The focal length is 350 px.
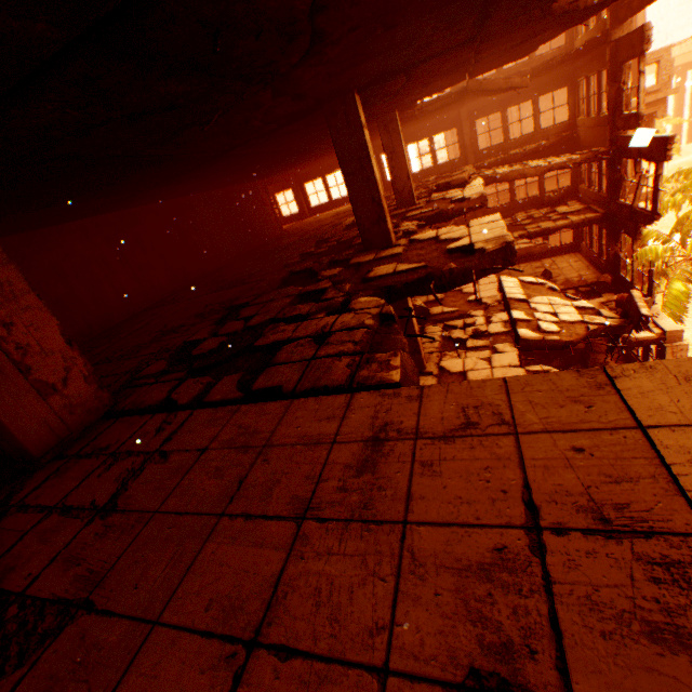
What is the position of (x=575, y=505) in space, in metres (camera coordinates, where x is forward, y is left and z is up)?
(1.47, -0.98, -0.68)

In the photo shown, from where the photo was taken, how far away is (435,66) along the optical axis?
5.93m

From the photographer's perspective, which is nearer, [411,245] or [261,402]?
[261,402]

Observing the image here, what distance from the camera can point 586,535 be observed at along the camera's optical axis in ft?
4.45

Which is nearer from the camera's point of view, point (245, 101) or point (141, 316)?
point (245, 101)

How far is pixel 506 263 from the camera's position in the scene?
481 cm

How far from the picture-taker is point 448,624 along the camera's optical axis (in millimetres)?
1248

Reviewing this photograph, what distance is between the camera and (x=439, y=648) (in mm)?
1196

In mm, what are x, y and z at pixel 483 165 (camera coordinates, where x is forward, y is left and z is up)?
(16391, -6531, 8528)

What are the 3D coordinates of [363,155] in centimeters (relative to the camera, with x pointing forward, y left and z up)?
(621, -32, 343)

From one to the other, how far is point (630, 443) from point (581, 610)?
2.76ft

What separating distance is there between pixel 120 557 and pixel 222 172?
32.0 ft

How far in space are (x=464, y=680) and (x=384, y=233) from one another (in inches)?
260

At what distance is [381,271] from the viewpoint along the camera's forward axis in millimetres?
5422

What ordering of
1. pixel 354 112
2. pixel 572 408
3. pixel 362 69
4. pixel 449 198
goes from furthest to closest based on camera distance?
pixel 449 198 > pixel 354 112 > pixel 362 69 > pixel 572 408

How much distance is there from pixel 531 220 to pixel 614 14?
289 inches

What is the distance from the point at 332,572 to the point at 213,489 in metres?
1.10

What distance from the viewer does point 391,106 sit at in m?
9.06

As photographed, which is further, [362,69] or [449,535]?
[362,69]

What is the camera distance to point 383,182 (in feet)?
65.9

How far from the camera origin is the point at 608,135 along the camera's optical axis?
42.0 feet

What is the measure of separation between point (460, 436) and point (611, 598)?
36.8 inches

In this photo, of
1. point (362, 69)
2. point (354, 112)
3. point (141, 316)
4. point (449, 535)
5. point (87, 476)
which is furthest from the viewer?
point (141, 316)
